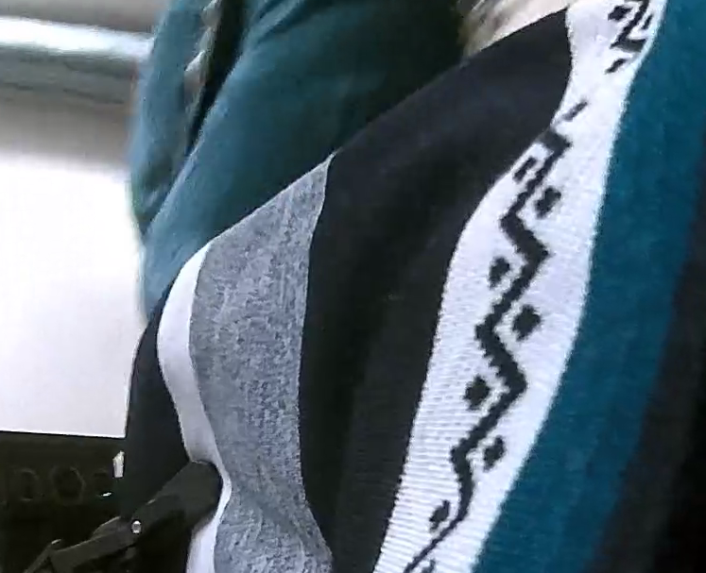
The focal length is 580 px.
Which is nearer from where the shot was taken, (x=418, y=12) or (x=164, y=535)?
(x=164, y=535)

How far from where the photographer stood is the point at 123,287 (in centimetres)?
189.4

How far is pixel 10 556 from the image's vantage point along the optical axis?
23.6cm

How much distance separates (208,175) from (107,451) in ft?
0.952

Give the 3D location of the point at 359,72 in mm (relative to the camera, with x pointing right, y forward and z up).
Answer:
(1, 487, 190)

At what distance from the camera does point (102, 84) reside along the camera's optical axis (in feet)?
6.029

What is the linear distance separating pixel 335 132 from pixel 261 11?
23.0 centimetres

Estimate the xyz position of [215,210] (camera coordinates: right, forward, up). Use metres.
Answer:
(-0.121, 0.504, 0.070)

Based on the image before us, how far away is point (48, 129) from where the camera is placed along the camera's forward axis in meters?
1.864

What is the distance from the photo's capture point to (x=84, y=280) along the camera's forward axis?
5.989 ft

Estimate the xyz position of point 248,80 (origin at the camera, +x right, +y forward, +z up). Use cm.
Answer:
(-10.4, 53.8, 20.4)

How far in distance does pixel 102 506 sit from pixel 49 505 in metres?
0.034

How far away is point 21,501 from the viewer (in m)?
0.251

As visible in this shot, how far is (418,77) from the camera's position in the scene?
1.648 feet

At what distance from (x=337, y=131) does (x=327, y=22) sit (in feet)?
0.438

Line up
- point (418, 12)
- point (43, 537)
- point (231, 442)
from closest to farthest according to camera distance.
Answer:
point (231, 442) → point (43, 537) → point (418, 12)

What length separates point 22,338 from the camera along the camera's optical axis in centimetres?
165.6

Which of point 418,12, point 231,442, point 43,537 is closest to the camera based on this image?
point 231,442

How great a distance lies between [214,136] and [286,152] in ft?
0.369

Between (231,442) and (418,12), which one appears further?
(418,12)

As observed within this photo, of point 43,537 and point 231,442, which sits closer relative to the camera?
point 231,442

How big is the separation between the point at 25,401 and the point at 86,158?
2.852 ft

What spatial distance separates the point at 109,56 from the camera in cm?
171.3
